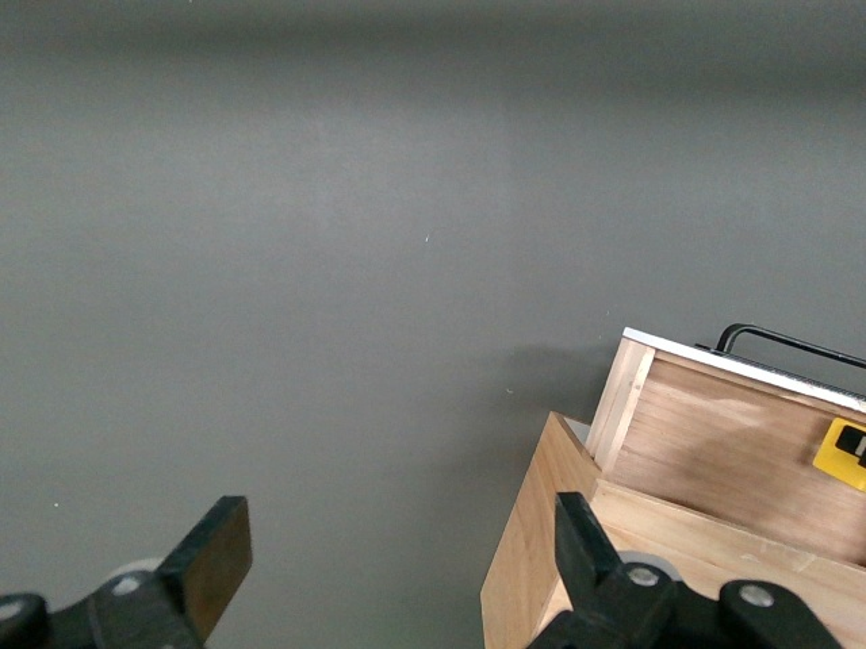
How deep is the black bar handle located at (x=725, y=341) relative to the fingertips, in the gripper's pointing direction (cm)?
30.2 cm forward.

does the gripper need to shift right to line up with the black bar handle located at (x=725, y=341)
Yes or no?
yes

